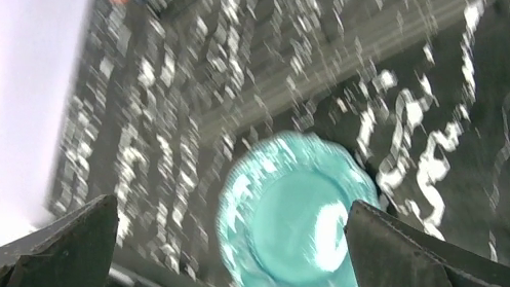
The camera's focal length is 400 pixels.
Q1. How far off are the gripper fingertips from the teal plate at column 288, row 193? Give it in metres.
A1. Around 0.336 m

